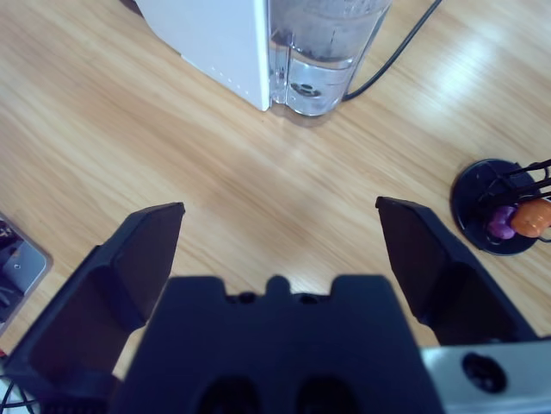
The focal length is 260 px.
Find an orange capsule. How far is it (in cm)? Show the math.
Position in the image: (530, 220)
Edges: (530, 201), (530, 237)
Size in the image = 237 - 201 = 36 px
Physical size ≈ 3.2 cm
Depth = focal length * physical size / size in the image = 260 * 3.2 / 36 = 23.1 cm
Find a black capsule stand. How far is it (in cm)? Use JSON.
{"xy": [488, 185], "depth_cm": 28.5}
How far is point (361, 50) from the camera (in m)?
0.200
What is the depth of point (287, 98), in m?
0.267
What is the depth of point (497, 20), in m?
0.329
